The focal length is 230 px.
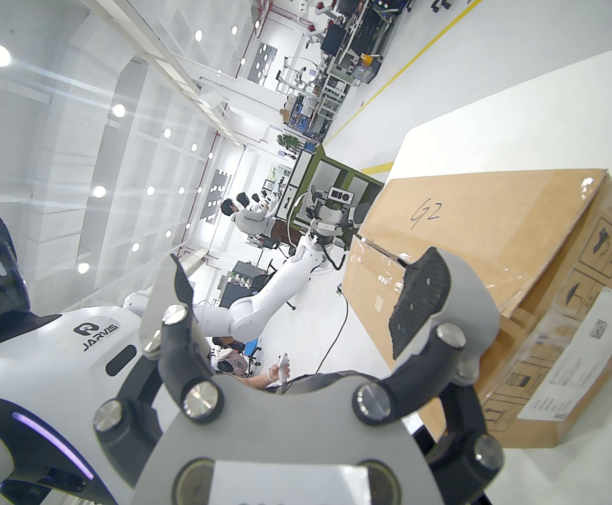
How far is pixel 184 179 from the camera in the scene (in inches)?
237.64

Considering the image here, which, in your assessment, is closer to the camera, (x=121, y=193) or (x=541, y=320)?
(x=541, y=320)

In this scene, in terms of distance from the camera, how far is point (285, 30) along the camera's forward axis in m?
5.501

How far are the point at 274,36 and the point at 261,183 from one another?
12.509 feet

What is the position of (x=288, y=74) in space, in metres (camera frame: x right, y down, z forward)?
(-0.299, -4.431, 5.659)

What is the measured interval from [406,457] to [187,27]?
6151mm

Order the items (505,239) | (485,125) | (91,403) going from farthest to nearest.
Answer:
1. (485,125)
2. (91,403)
3. (505,239)

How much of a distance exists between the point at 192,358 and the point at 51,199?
199.15 inches

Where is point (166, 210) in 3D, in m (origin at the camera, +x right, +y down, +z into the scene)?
(-3.487, -0.936, 5.871)

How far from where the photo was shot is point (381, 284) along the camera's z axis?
0.325 metres

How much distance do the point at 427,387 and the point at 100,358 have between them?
1.537 feet

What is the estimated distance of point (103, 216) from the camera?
430.5 cm

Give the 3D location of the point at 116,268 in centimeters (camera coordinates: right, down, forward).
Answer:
(-409.8, 48.7, 496.1)

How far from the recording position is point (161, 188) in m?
5.466

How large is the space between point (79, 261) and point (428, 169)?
19.020ft

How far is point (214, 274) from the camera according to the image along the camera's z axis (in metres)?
6.347

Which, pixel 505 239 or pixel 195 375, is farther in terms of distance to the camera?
pixel 505 239

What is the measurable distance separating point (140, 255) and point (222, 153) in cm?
355.8

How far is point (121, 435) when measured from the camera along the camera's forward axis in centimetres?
5.4

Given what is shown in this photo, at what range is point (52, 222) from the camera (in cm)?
343.2

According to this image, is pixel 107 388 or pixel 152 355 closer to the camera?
pixel 152 355

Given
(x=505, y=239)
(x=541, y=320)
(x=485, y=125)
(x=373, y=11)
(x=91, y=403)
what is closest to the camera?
(x=541, y=320)

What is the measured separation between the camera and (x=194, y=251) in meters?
6.611
